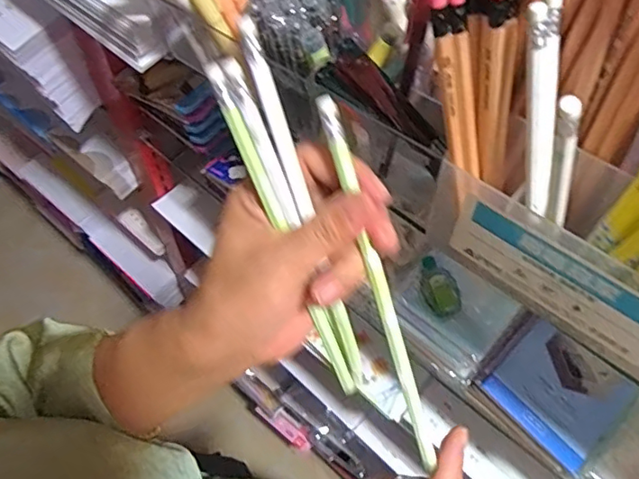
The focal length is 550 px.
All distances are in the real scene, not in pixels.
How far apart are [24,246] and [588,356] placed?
1.554 meters

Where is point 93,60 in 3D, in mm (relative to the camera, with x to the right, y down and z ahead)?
(-263, -208, 639)

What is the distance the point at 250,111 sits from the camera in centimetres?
24.0

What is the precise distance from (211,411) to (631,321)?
116.3 centimetres

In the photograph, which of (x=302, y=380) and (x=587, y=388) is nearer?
(x=587, y=388)

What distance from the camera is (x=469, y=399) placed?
50.6 cm

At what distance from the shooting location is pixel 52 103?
0.662m

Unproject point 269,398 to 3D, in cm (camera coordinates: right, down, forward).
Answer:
(-11.0, 34.6, 120.1)

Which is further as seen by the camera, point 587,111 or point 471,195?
point 471,195

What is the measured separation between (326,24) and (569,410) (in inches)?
14.87

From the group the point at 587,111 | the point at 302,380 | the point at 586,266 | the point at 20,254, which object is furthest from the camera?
the point at 20,254

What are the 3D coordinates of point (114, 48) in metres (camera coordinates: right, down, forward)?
(-0.176, -0.165, 0.474)

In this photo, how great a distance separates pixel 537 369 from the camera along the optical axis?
1.613ft

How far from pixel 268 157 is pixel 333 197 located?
0.036 meters

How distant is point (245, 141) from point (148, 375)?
5.71 inches

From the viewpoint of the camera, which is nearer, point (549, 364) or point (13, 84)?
point (549, 364)

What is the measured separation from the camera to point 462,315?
0.487 m

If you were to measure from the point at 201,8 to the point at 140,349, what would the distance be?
243 mm

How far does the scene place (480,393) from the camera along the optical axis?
1.632 feet

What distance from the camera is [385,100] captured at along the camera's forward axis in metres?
0.309

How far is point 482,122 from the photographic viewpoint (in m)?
0.281

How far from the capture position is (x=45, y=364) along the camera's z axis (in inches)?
13.48

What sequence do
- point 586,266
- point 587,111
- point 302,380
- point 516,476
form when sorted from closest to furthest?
point 587,111
point 586,266
point 516,476
point 302,380
